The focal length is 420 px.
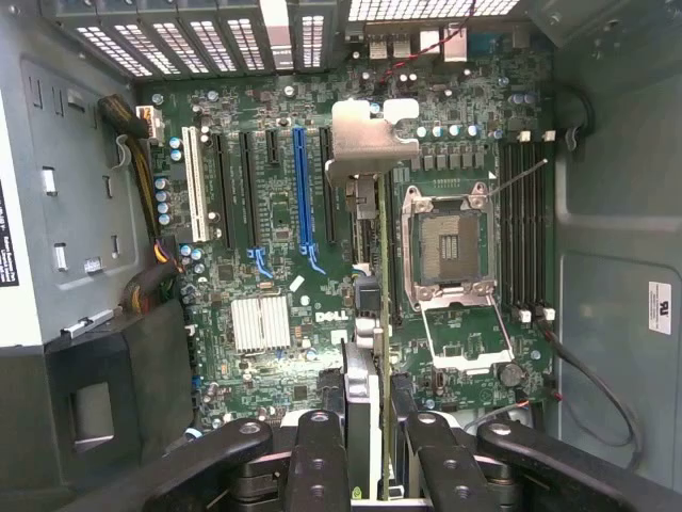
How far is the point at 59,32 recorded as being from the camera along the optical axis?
0.739ft

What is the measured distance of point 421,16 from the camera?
11.16 inches

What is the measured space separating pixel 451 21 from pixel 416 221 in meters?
0.145

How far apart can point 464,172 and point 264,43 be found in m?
0.178

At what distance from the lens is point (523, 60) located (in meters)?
0.332

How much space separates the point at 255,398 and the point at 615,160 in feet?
1.059

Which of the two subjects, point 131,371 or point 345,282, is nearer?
point 131,371

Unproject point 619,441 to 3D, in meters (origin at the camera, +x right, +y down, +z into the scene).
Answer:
(0.194, 0.125, 0.288)

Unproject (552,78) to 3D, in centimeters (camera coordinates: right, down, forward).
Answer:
(17.1, -14.7, 33.5)

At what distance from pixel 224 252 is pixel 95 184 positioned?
0.349 ft

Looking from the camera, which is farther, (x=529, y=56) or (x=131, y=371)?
(x=529, y=56)

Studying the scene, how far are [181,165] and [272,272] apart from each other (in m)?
0.107

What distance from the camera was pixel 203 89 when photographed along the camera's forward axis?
319mm

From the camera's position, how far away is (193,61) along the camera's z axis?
282 millimetres

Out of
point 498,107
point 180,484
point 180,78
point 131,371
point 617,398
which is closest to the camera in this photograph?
point 180,484

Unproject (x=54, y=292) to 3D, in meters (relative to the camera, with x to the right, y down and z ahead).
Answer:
(-0.141, 0.015, 0.205)

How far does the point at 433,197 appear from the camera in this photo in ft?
1.104

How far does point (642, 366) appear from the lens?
0.873 ft

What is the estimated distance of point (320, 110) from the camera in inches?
12.84

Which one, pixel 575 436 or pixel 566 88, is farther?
pixel 575 436

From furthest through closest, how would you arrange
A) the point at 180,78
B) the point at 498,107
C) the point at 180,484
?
the point at 498,107
the point at 180,78
the point at 180,484

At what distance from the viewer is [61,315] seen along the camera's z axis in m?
0.209

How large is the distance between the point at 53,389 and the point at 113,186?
0.138 m
